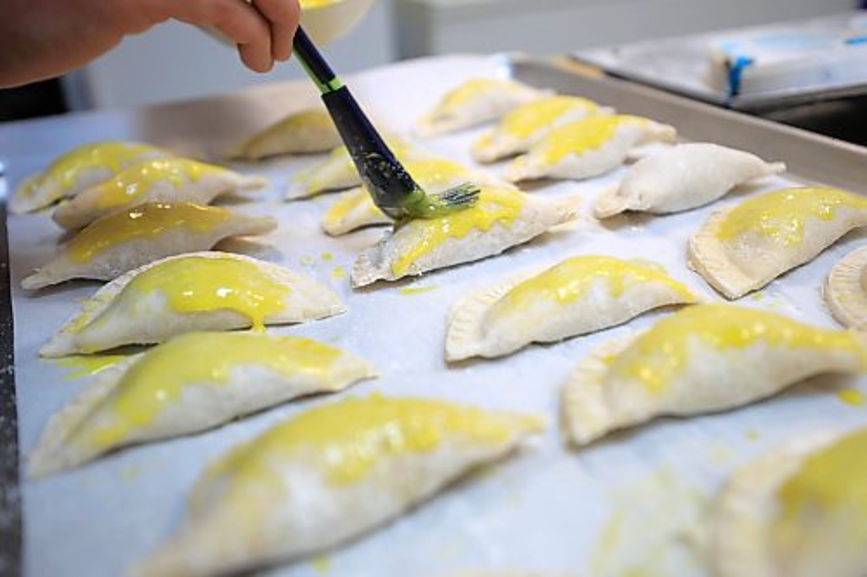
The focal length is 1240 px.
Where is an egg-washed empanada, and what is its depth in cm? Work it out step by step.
Pixel: (189, 392)
Edge pixels: (33, 451), (363, 361)
Span in pixels = √((363 − 33)² + (451 − 361)²) = 342 px
Real span ≈ 13.1 cm
Distance from the camera = focal length × real span ÷ span in pixels = 1240 × 13.1 ÷ 342 = 47.5 cm
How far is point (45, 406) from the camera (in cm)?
49.3
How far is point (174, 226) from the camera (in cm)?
61.8
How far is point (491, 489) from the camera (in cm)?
43.3
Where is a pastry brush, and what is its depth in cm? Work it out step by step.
Pixel: (375, 149)
Edge pixels: (293, 44), (434, 217)
Span in pixels = √((434 − 293)² + (217 − 44)²) = 223 px
Real span ≈ 10.9 cm
Distance from the camera = focal length × real span ÷ span in pixels = 1240 × 10.9 ÷ 223 = 60.6 cm
